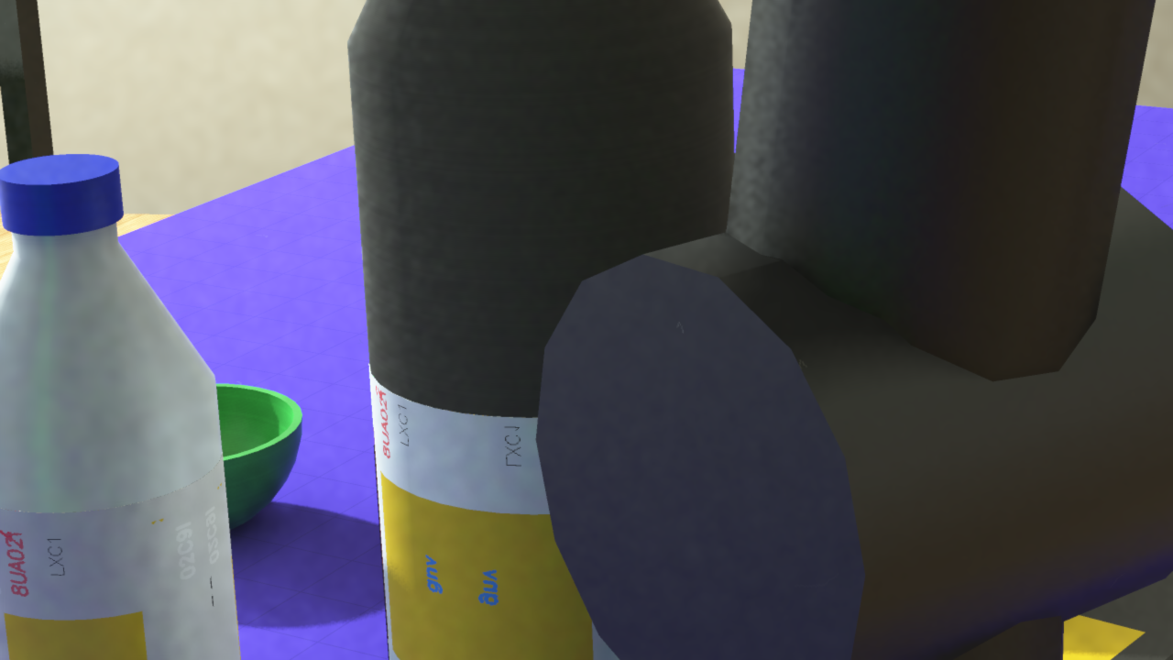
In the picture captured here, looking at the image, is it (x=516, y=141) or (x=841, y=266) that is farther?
(x=516, y=141)

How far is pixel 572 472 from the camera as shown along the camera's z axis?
52.0 centimetres

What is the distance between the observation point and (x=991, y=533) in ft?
1.554

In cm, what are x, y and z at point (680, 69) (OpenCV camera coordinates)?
(2.0, -5.7, 55.6)

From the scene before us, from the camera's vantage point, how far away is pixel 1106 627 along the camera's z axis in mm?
723

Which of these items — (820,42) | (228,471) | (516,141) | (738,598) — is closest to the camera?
(820,42)

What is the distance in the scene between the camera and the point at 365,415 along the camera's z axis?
1025mm

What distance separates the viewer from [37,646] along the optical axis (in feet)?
2.108

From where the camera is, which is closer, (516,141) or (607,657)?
(516,141)

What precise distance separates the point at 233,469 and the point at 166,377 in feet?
0.813

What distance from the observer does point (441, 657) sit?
59.8 cm

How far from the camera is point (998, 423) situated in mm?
474

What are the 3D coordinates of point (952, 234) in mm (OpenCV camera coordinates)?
(66, -17, 460)

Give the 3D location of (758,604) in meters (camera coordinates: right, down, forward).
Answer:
(0.032, 0.052, 0.481)

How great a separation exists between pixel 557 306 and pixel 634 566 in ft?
0.242

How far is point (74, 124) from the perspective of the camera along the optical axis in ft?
12.463

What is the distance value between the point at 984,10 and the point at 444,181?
0.154 meters

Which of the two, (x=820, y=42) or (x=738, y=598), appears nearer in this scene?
(x=820, y=42)

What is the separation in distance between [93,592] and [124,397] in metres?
0.050

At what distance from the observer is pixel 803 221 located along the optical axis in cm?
47.1

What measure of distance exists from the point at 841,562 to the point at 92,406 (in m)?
0.237

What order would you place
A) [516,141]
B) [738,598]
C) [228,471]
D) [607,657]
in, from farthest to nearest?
[228,471], [607,657], [516,141], [738,598]

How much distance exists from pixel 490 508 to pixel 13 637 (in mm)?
145
